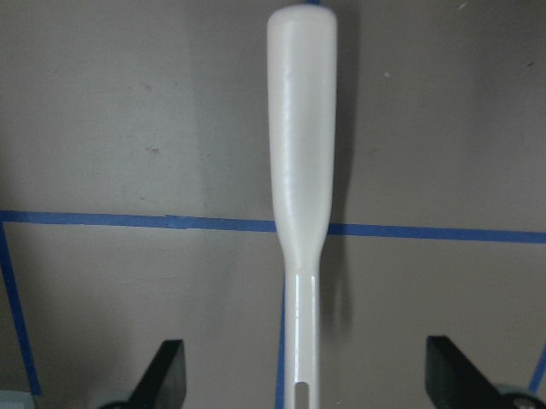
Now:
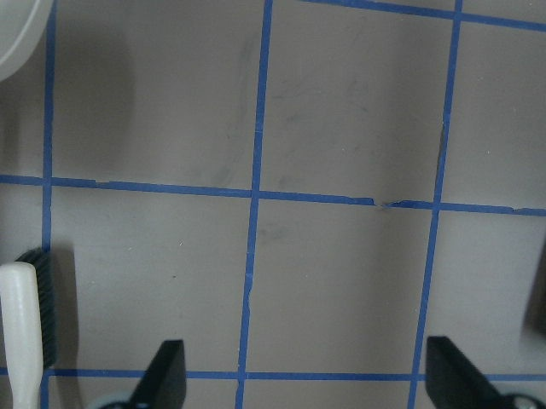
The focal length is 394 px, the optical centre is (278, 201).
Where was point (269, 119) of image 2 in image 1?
out of view
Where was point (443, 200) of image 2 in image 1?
out of view
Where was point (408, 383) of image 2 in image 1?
out of view
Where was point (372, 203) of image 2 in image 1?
out of view
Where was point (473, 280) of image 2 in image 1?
out of view
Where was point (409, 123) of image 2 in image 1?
out of view
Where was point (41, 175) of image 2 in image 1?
out of view
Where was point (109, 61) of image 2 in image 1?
out of view
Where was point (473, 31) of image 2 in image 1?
out of view
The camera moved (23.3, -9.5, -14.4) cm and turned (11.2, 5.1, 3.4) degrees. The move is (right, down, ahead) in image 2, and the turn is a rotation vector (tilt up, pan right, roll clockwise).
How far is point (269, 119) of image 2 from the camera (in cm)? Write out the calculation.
Match in image 1: out of view, so can't triangulate
Estimated depth ≈ 48.1 cm
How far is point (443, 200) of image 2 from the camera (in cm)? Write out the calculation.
Match in image 1: out of view, so can't triangulate
Estimated depth ≈ 51.6 cm
